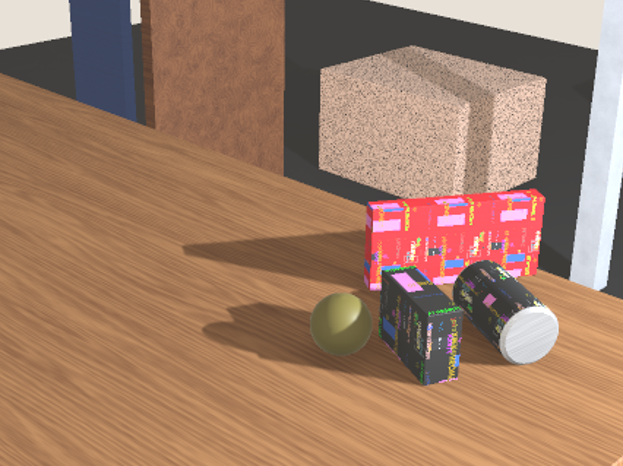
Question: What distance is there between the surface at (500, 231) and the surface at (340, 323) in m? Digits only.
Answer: 0.28

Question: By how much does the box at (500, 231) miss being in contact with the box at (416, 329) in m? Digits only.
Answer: 0.10

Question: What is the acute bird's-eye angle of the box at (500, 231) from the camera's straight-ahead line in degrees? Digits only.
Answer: 76

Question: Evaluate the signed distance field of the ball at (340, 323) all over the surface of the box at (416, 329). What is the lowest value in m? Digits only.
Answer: 0.02

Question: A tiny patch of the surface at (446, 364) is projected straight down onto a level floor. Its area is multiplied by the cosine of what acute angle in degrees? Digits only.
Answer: 90

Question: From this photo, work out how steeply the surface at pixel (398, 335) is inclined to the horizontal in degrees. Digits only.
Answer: 90

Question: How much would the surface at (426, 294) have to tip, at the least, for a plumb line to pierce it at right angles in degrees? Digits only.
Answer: 0

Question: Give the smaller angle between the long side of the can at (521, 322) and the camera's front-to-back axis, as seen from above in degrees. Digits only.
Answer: 18

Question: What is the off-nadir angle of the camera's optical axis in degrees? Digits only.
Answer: 66

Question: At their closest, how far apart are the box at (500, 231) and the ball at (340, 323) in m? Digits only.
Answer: 0.11

